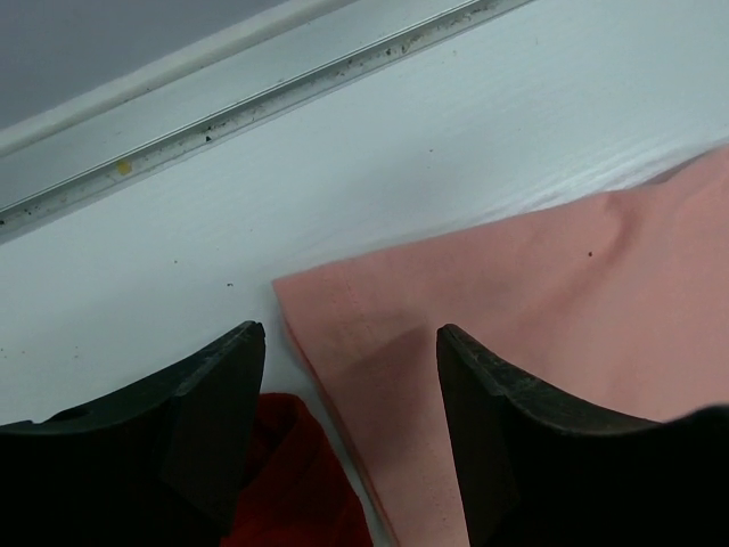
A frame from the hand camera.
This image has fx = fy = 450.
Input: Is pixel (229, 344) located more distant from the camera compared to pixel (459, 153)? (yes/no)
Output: No.
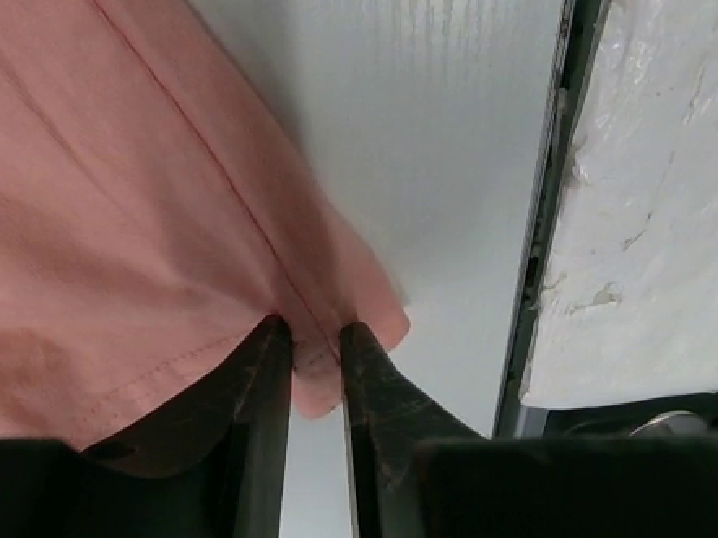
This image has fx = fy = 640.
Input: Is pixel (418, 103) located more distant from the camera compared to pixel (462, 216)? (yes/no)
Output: No.
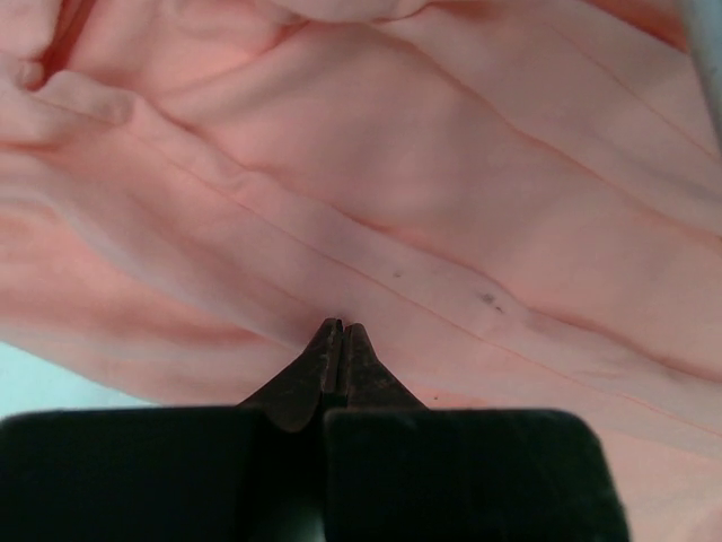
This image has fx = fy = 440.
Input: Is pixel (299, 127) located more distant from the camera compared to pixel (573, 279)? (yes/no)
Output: No.
